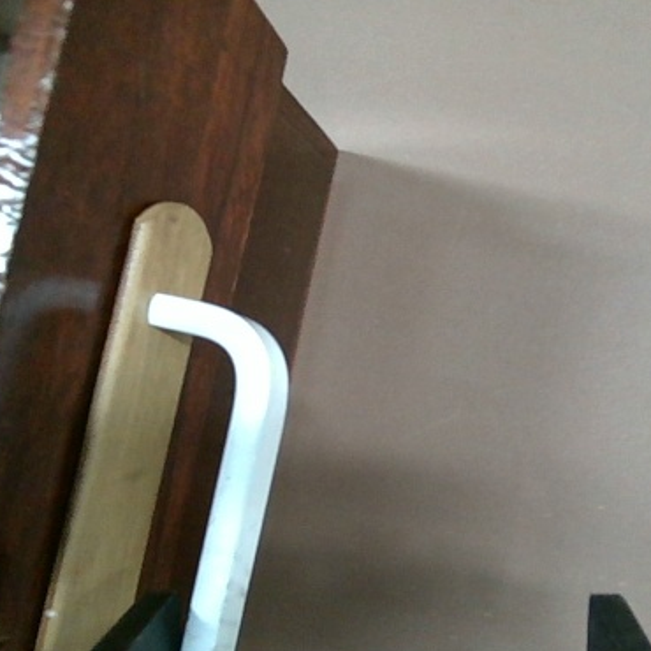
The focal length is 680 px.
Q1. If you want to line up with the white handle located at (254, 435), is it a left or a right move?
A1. Left.

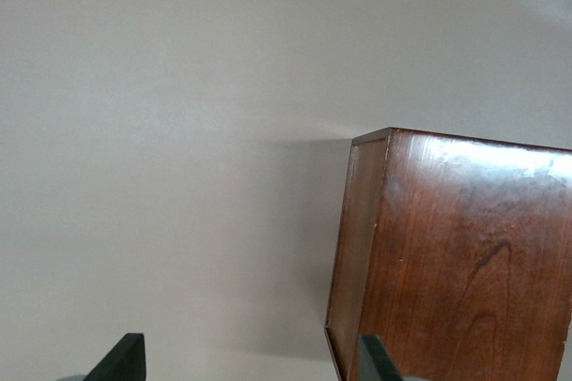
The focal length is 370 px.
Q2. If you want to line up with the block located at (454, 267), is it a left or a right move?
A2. Right.

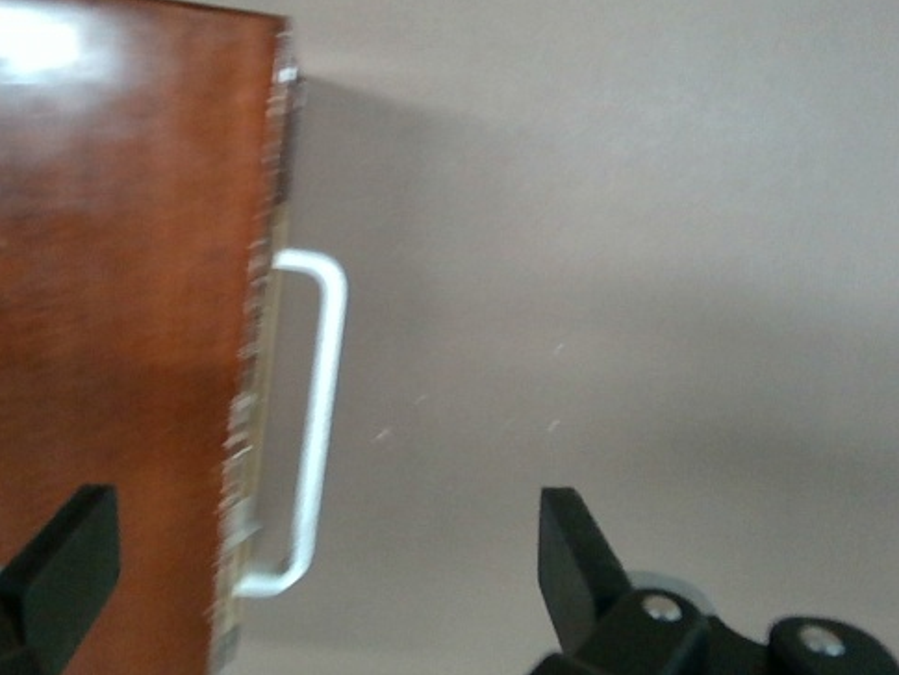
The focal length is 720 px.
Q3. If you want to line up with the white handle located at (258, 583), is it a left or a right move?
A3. Left.

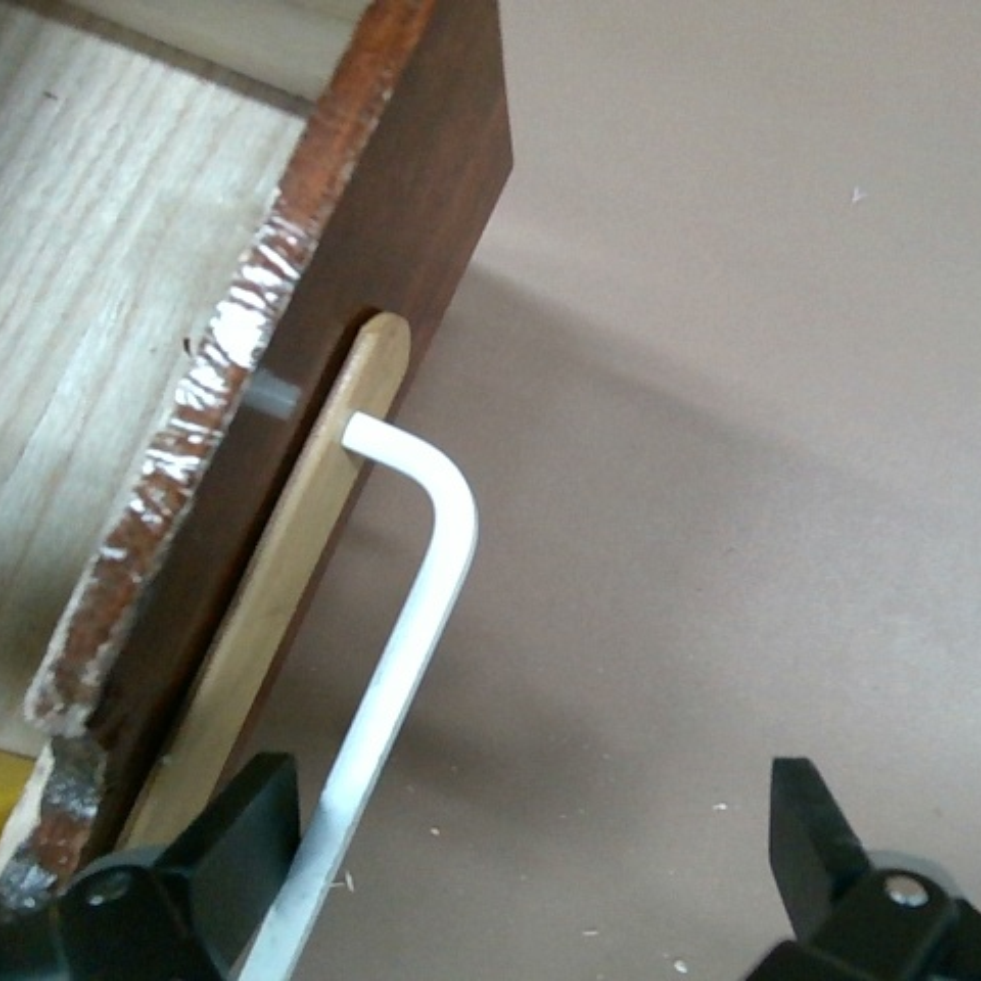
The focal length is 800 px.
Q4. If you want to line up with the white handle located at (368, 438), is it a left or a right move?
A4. Left.

